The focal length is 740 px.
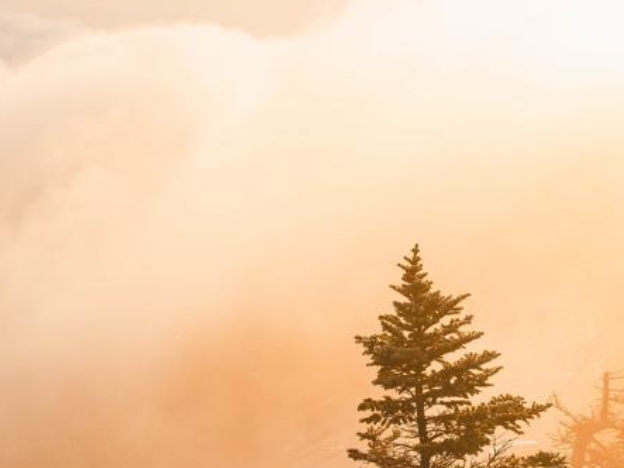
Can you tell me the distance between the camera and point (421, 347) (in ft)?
59.7

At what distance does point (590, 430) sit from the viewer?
140 ft

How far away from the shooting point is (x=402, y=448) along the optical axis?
19.8 m

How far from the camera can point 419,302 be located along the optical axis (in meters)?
18.3

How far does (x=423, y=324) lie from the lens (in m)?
18.3

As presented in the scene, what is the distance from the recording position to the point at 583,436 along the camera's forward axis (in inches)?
1712

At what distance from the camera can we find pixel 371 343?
1859 centimetres

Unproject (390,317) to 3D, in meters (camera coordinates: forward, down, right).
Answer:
(18.31, 2.09, 1.92)

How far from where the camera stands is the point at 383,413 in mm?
18380

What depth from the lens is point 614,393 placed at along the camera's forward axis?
42866 millimetres

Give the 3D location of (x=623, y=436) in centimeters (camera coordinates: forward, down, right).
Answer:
(3948, 1058, 1607)

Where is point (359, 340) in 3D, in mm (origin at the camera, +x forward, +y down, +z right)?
(18783, 2721, 1201)
